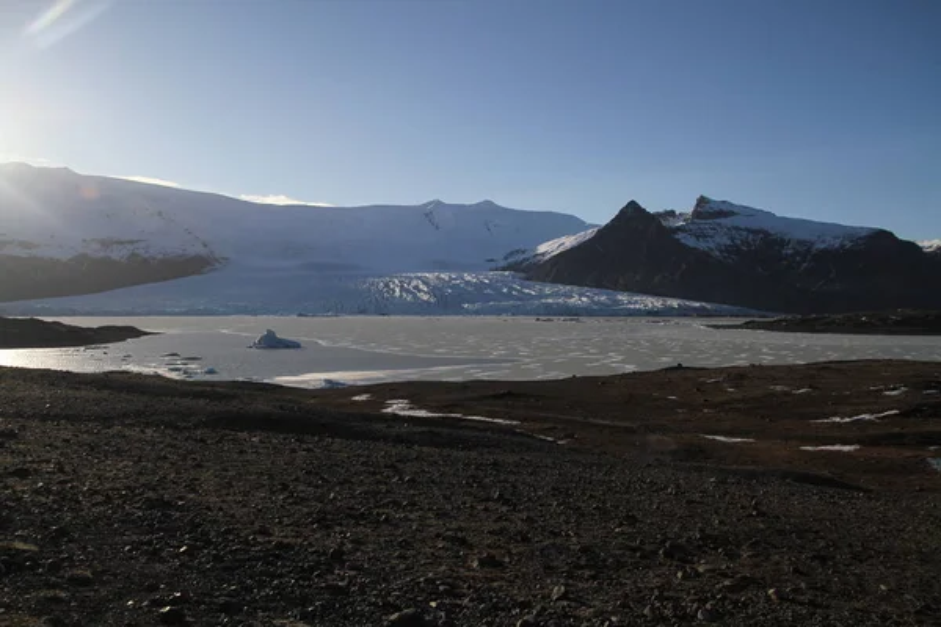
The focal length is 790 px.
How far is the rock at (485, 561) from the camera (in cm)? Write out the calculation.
Edge pixels: (471, 562), (503, 562)
Actual size ≈ 30.6 cm
Size in pixels = 503 − 471 = 32 px
Distance = focal length × actual size / size in pixels = 790 × 30.6 / 32 = 755.4 cm
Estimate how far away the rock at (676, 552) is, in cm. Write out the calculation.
Edge pixels: (659, 549), (689, 554)
Actual size ≈ 31.8 cm
Size in pixels = √((689 − 659)² + (554 − 549)²) = 30 px
Distance = focal length × actual size / size in pixels = 790 × 31.8 / 30 = 837.4 cm
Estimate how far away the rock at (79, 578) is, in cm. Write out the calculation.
Edge pixels: (66, 577), (93, 579)
Actual size ≈ 20.4 cm
Size in pixels = √((93 − 66)² + (579 − 577)²) = 27 px
Distance = focal length × actual size / size in pixels = 790 × 20.4 / 27 = 596.9 cm
